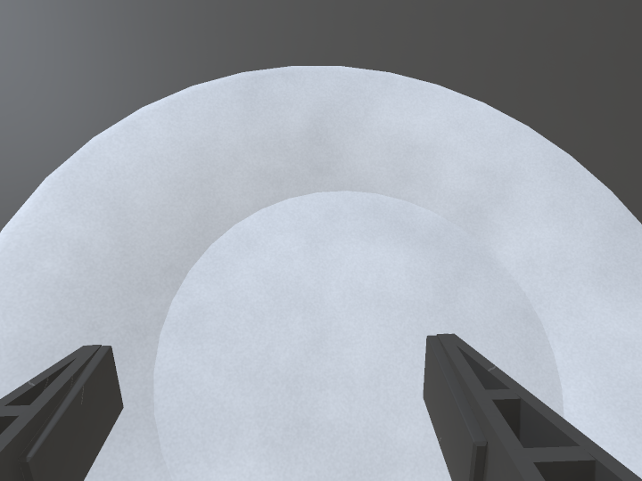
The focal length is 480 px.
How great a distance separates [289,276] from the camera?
15.0cm

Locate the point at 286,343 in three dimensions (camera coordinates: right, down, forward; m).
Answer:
(-0.010, 0.030, 0.140)

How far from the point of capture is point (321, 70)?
6.88 inches

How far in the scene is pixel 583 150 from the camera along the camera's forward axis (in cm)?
20.4

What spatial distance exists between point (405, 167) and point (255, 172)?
5.4cm

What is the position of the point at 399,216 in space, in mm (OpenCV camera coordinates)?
(28, -8, 168)

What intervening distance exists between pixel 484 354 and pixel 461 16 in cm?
16.9

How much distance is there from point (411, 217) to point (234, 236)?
6.1cm

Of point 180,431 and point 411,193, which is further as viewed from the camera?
point 411,193

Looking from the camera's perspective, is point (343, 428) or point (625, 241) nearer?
point (343, 428)

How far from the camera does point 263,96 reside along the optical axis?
0.549 feet

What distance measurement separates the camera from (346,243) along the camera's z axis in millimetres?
159

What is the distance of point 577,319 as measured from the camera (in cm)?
15.5

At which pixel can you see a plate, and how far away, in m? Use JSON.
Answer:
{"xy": [321, 276], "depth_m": 0.152}

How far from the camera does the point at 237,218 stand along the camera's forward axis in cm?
15.6

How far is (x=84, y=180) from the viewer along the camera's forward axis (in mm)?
140

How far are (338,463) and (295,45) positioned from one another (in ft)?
0.54

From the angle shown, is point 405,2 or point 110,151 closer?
point 110,151
